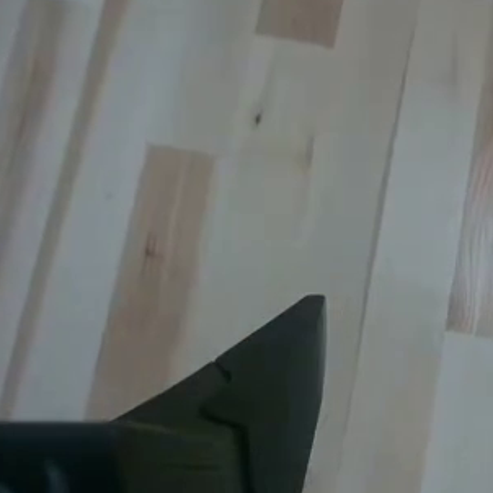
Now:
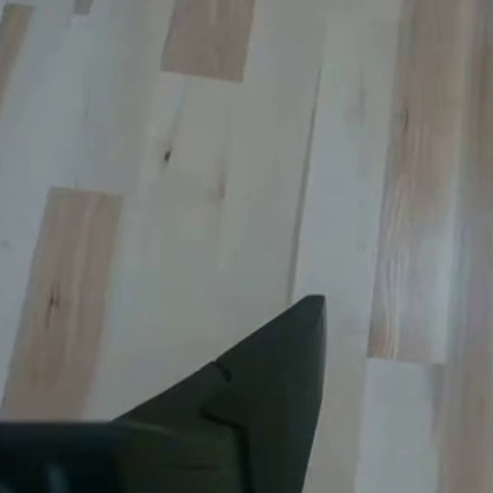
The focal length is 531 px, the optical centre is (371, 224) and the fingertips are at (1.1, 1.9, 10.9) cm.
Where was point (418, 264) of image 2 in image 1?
out of view
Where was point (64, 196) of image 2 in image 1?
[161, 154]
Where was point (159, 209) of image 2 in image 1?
[248, 171]
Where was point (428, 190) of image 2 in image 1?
out of view
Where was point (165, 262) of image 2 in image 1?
[253, 222]
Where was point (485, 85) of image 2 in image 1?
out of view
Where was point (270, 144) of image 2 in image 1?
[358, 111]
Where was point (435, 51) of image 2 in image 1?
out of view
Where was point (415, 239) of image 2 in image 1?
out of view
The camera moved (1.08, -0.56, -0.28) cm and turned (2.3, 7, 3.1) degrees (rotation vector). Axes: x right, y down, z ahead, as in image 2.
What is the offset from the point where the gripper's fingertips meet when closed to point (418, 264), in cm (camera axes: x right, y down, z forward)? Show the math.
Match in image 1: out of view, so can't triangulate
Depth ≈ 30.1 cm
Right of the camera = (x - centre x) × depth / focal length = (418 - 371) × 30.1 / 531 = 2.7 cm
Down from the camera = (y - centre y) × depth / focal length = (264 - 224) × 30.1 / 531 = 2.3 cm
From the fingertips = (right, down, depth) - fingertips = (2.7, 2.3, 30.1) - (1.1, 1.9, 10.9) = (1.6, 0.4, 19.2) cm
Is that point where the fingertips would close? no
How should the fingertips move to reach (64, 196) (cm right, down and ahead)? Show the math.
Match in image 1: (161, 154)
Lens distortion: small, but the parallax is too slight for a reliable depth
Depth ≈ 27.8 cm
Right of the camera = (x - centre x) × depth / focal length = (64 - 371) × 27.8 / 531 = -16.1 cm
Down from the camera = (y - centre y) × depth / focal length = (196 - 224) × 27.8 / 531 = -1.5 cm
From the fingertips = (right, down, depth) - fingertips = (-16.1, -1.5, 27.8) - (1.1, 1.9, 10.9) = (-17.2, -3.4, 16.9) cm
Is that point where the fingertips would close? no
